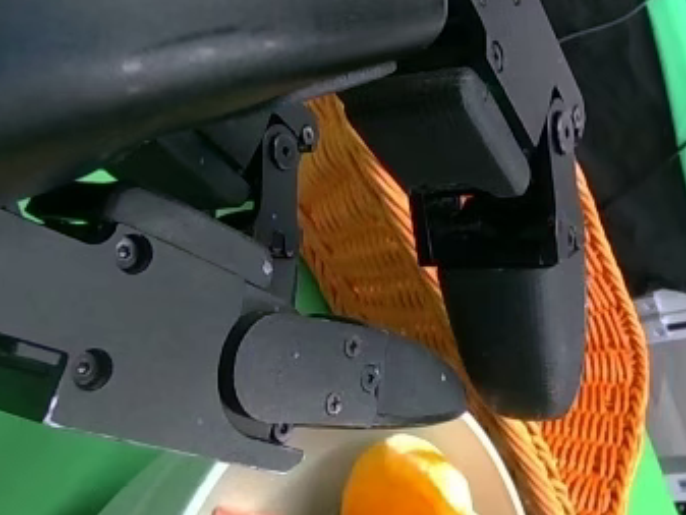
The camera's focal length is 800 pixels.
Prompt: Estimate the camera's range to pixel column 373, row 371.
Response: 12.5 cm from the camera.

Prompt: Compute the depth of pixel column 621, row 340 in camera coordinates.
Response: Close to 50.7 cm.

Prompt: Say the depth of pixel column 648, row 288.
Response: Roughly 101.9 cm.

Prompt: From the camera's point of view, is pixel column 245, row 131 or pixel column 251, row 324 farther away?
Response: My answer is pixel column 245, row 131.

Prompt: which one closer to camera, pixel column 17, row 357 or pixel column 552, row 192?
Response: Going with pixel column 17, row 357.

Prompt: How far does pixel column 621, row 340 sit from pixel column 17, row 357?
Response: They're about 47.7 cm apart.

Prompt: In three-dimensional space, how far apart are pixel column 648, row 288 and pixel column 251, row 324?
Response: Roughly 100.7 cm in a straight line.

